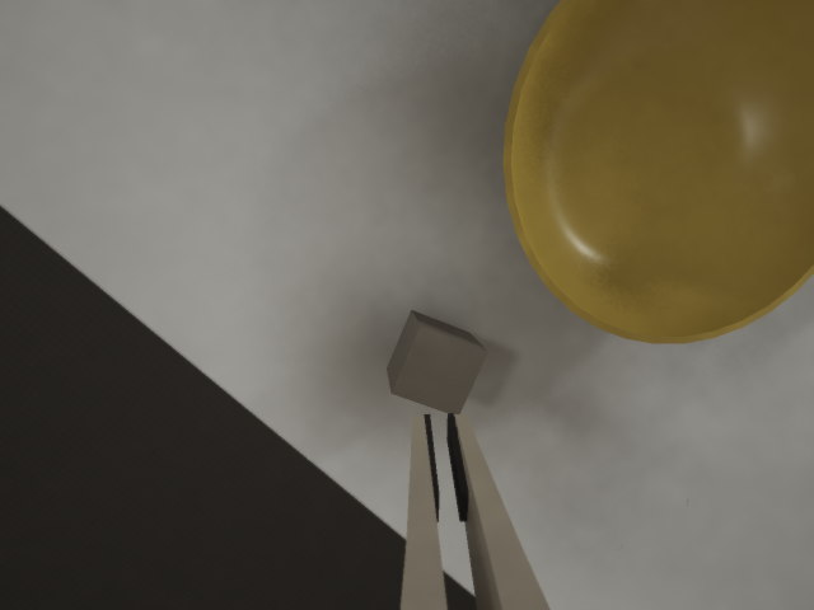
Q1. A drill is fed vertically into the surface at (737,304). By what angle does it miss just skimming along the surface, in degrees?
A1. 27

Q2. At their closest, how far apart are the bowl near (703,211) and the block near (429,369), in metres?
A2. 0.034

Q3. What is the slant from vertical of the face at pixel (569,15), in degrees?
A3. 28

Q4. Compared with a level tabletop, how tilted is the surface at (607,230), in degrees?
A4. 0

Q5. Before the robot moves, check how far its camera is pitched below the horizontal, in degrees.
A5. 77

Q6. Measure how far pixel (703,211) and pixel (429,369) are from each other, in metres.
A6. 0.150

